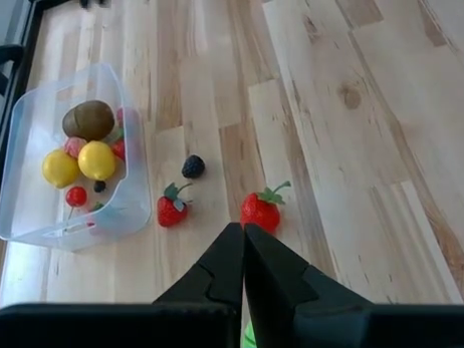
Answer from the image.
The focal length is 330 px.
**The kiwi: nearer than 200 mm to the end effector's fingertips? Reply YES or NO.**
NO

